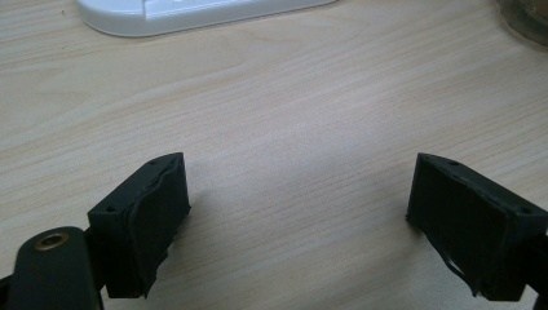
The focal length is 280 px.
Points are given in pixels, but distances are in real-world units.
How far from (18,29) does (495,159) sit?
9.53 inches

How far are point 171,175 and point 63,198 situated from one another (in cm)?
5.7

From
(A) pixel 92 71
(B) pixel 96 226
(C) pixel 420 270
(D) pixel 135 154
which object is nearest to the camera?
(B) pixel 96 226

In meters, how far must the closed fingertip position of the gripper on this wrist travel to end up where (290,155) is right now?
0.008

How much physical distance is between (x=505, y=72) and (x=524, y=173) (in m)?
0.056

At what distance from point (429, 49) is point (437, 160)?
0.294 feet

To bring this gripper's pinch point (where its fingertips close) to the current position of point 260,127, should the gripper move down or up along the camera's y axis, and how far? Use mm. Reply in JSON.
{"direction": "up", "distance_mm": 18}

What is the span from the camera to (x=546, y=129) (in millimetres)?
121

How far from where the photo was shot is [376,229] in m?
0.101

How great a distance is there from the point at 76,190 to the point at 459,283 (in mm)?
142

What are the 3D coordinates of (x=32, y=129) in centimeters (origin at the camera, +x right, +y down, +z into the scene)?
(-10.4, -1.1, 12.1)

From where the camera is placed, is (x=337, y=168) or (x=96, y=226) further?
(x=337, y=168)

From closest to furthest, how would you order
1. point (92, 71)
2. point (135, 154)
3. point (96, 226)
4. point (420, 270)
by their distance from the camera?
point (96, 226) < point (420, 270) < point (135, 154) < point (92, 71)

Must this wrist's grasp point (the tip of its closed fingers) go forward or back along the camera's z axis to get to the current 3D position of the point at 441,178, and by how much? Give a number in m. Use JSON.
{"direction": "back", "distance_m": 0.036}

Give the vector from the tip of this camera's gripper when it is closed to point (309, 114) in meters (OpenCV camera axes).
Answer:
(0.006, -0.024, 0.012)

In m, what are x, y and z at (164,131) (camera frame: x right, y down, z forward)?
(-0.046, -0.010, 0.120)

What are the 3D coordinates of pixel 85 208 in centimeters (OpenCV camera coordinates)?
(-7.0, 2.0, 10.5)

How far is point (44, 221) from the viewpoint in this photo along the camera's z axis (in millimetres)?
102

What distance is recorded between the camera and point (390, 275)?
0.094 meters

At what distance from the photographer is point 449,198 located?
0.244 feet

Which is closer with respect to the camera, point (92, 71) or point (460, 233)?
point (460, 233)

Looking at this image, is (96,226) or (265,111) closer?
(96,226)

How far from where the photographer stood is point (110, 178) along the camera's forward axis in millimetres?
110

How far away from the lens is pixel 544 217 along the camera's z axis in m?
0.057

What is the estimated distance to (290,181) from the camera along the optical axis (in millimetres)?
110

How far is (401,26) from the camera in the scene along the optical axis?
5.96 inches

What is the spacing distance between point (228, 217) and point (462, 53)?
14.2 cm
